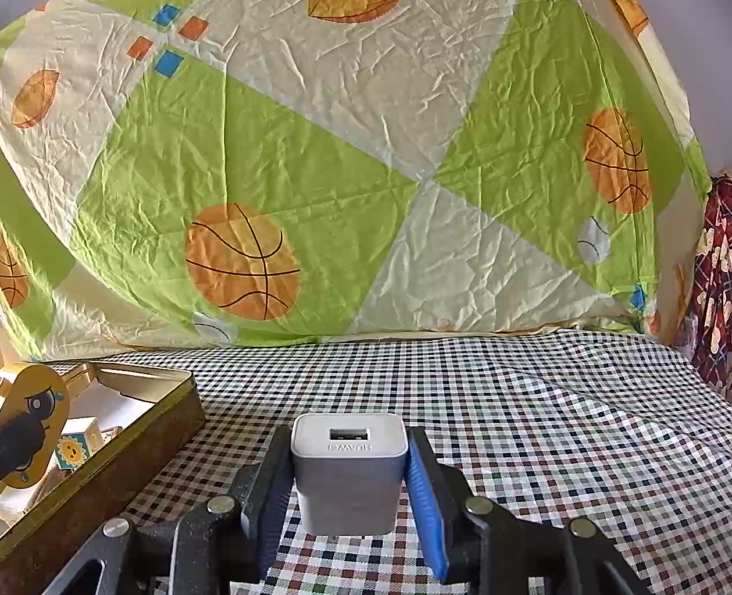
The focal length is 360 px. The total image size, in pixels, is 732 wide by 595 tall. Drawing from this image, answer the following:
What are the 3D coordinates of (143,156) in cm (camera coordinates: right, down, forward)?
(-29.9, -20.5, 39.5)

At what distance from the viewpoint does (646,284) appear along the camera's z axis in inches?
16.70

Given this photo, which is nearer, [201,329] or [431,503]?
[431,503]

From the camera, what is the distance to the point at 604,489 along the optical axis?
0.184 meters

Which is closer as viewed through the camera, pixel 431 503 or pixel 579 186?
pixel 431 503

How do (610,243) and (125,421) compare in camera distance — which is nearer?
(125,421)

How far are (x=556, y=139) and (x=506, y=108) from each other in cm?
8.1

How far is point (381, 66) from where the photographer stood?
0.385 m

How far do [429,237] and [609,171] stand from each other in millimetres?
297

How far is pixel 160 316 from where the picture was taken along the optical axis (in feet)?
1.555

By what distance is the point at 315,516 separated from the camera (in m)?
0.109

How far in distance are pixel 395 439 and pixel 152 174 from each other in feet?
1.546

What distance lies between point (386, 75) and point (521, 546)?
18.51 inches

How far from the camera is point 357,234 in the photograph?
43.4 cm

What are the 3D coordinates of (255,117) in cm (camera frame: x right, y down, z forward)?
(-13.4, -23.1, 39.5)

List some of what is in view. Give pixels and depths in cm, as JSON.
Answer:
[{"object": "checked tablecloth", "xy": [546, 444], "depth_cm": 24.7}, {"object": "white charger", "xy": [349, 473], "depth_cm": 10.2}]

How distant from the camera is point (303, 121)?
0.399 metres

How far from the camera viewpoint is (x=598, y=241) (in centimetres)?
43.0
